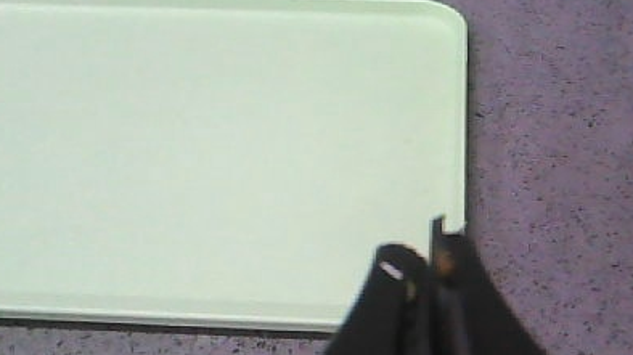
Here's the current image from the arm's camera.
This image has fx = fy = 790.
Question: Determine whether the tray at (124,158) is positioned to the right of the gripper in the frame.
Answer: nope

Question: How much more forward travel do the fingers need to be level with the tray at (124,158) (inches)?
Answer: About 11.2 inches, forward only.

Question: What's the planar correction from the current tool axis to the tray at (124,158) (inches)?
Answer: Move the gripper 6.2 inches to the left and 4.5 inches down.

